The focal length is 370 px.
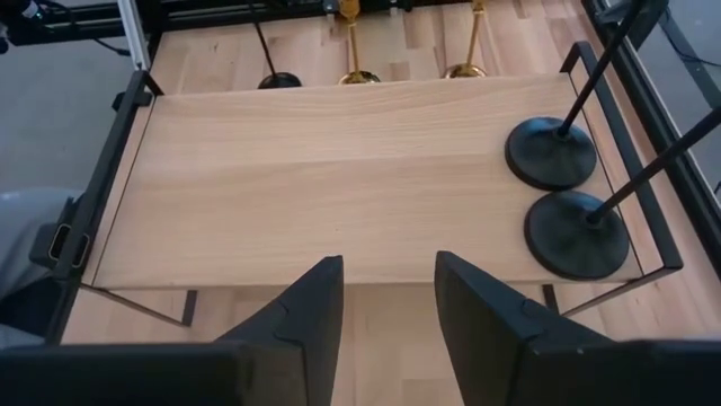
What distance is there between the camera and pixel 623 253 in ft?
0.830

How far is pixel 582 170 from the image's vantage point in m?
0.282

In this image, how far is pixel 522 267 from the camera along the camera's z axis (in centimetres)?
26.2

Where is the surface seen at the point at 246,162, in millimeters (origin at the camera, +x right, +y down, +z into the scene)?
(-99, -37, 326)

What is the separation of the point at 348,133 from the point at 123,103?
0.202 m

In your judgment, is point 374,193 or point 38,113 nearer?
point 374,193

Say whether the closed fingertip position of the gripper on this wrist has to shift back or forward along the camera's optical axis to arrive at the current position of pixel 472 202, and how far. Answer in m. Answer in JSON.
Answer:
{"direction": "forward", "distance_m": 0.182}

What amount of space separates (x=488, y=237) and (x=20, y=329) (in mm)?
908

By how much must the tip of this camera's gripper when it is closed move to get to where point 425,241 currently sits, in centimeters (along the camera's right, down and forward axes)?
(4.1, 1.0, 17.0)

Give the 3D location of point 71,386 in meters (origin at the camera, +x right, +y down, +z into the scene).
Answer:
(-0.028, 0.018, 0.035)

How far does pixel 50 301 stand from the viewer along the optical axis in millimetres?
739

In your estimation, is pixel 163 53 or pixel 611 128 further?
pixel 163 53

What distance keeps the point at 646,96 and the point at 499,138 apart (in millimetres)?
334

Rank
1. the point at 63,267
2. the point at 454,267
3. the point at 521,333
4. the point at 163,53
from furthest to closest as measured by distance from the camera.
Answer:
the point at 163,53
the point at 63,267
the point at 454,267
the point at 521,333

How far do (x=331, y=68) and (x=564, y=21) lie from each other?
1.252 ft

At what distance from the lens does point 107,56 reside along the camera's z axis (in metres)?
1.874

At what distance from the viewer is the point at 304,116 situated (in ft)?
1.129

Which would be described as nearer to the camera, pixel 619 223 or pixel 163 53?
pixel 619 223

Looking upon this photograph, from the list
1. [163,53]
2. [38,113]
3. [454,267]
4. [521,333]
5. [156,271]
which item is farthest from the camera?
[38,113]

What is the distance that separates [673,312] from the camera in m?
0.379

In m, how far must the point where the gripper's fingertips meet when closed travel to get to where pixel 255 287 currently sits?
0.196

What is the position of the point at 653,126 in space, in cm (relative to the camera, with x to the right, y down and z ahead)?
(38.7, -10.1, 47.1)

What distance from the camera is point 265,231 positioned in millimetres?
294

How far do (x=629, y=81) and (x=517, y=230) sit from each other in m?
0.401

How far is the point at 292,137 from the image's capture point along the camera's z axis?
33.5cm

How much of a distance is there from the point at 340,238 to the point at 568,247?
0.538ft

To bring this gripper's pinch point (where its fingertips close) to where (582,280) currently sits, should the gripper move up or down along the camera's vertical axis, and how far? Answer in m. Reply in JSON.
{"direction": "down", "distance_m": 0.034}
